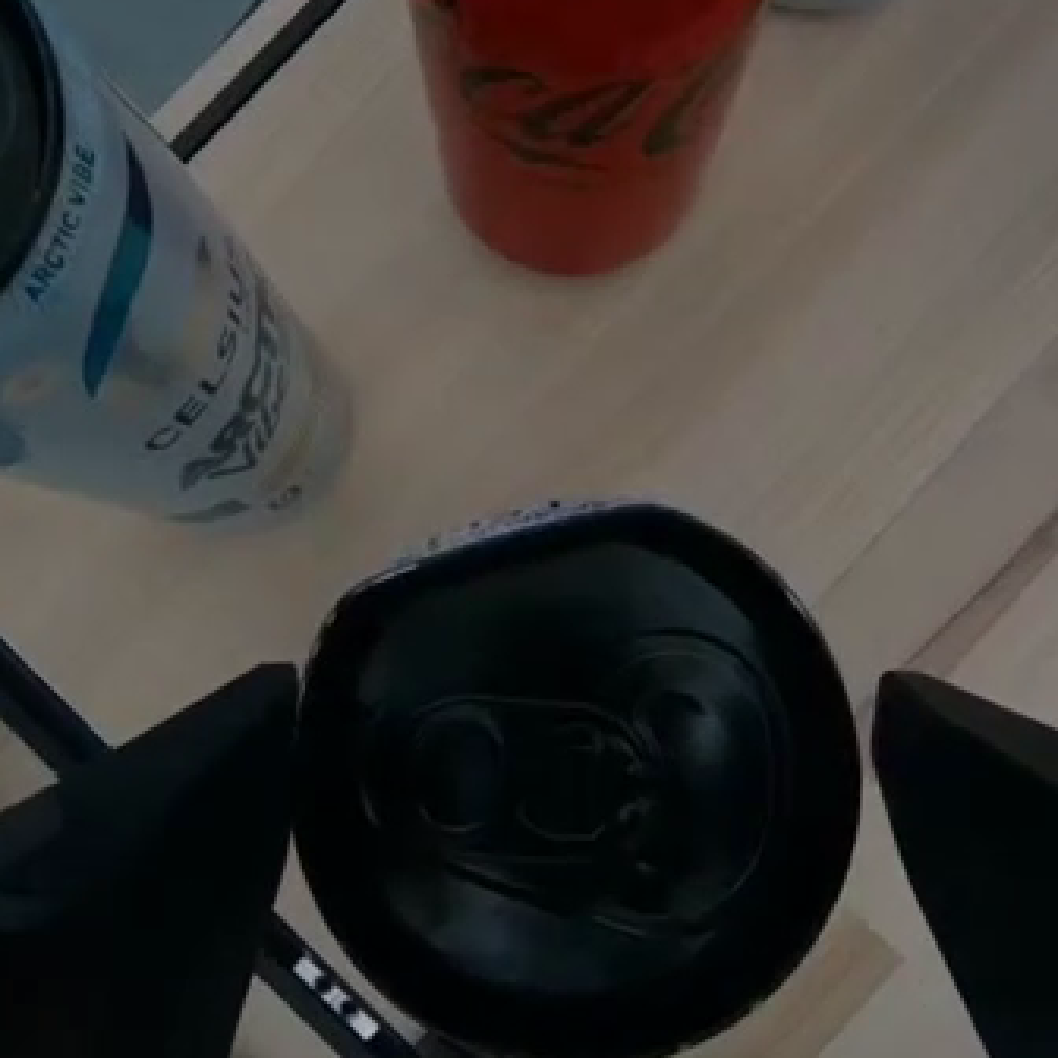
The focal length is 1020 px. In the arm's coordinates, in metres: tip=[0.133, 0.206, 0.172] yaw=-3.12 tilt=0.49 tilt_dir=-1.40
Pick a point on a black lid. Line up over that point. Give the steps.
Black lid: at (584, 744)
Where the gripper would land: (617, 724)
Error right in the image ≈ -0.003 m
Error up in the image ≈ -0.001 m
Image right, in the arm's axes = (cos(yaw), sin(yaw)) = (cos(-3.12), sin(-3.12)) = (-1.000, -0.022)
Image up, in the arm's axes = (-sin(yaw), cos(yaw)) = (0.022, -1.000)
Move = error right × image right + error up × image up = -0.003 × (-1.000, -0.022) + (-0.001) × (0.022, -1.000) = (0.003, 0.001) m
New position = tip + move = (0.133, 0.206) + (0.003, 0.001) = (0.136, 0.207) m
Distance to move = √(0.003² + 0.001²) = 0.003 m
Lined up before the move (within 0.02 m)? 0.003 < 0.02, so yes
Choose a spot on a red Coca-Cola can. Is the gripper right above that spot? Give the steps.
Red Coca-Cola can: at (584, 61)
Where the gripper would land: (617, 724)
Error right in the image ≈ -0.003 m
Error up in the image ≈ 0.098 m
Image right, in the arm's axes = (cos(yaw), sin(yaw)) = (cos(-3.12), sin(-3.12)) = (-1.000, -0.022)
Image up, in the arm's axes = (-sin(yaw), cos(yaw)) = (0.022, -1.000)
Move = error right × image right + error up × image up = -0.003 × (-1.000, -0.022) + 0.098 × (0.022, -1.000) = (0.005, -0.098) m
New position = tip + move = (0.133, 0.206) + (0.005, -0.098) = (0.138, 0.108) m
Distance to move = √(0.005² + (-0.098)²) = 0.098 m
Lined up (within 0.02 m)? 0.098 ≥ 0.02, so no
